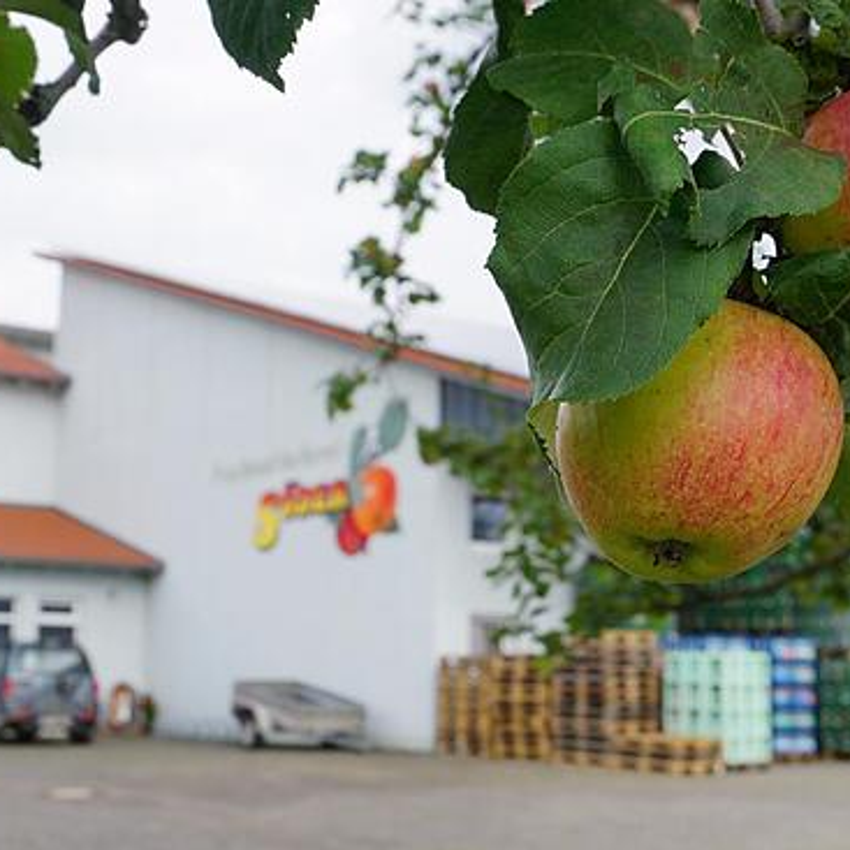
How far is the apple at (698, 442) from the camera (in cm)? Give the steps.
Edges: (584, 532), (835, 374)
Real size: about 13.3 cm
Size in pixels = sqrt((835 - 584)^2 + (532 - 374)^2) = 297 px
Focal length: about 1450 px
Depth = focal length * real size / size in pixels = 1450 * 13.3 / 297 = 64.9 cm
